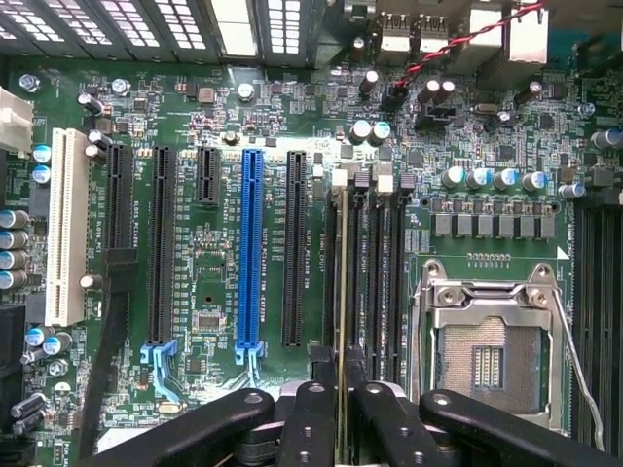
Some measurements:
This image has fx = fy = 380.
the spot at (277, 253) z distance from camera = 18.4 centimetres
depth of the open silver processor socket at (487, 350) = 18.6 centimetres
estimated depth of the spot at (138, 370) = 18.0 centimetres
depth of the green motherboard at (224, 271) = 18.2 centimetres
